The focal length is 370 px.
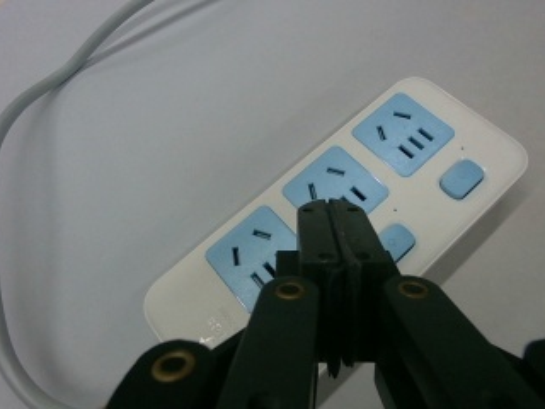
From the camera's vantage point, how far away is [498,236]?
16.6 centimetres

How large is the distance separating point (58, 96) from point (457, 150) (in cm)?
24.4

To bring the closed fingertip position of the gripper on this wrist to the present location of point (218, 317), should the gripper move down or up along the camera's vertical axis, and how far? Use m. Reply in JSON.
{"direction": "down", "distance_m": 0.036}

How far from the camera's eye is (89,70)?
0.840 ft

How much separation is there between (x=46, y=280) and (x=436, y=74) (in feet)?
0.793

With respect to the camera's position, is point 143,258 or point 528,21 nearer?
point 143,258

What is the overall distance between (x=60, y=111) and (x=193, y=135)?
0.094m

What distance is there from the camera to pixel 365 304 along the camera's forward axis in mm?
78

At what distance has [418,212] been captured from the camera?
0.148 metres

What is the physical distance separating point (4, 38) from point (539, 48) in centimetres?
36.5

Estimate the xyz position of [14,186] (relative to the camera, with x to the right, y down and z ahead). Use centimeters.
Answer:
(-15.0, -1.0, 22.5)

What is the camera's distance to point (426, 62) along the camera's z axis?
21.5 centimetres

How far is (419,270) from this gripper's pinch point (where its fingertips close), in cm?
5.0

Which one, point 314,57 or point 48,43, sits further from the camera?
point 48,43

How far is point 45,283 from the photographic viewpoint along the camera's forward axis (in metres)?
0.196

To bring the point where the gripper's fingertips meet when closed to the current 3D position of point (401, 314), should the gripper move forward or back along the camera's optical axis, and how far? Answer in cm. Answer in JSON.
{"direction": "back", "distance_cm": 4.9}

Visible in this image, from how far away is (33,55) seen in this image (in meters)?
0.273

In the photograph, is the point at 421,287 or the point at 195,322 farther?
the point at 195,322

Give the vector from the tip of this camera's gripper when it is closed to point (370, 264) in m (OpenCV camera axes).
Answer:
(0.004, 0.005, -0.034)

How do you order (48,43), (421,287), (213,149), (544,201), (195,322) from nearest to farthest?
(421,287), (195,322), (544,201), (213,149), (48,43)

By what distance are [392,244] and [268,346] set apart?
9.8 centimetres

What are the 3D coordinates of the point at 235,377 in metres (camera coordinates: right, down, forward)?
(-0.005, 0.024, 0.052)

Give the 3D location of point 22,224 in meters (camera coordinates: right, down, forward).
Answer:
(-0.138, 0.011, 0.214)

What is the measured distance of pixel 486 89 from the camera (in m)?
0.200

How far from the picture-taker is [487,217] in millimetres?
171

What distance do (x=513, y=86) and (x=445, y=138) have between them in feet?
0.265

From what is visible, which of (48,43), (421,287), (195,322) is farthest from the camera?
(48,43)
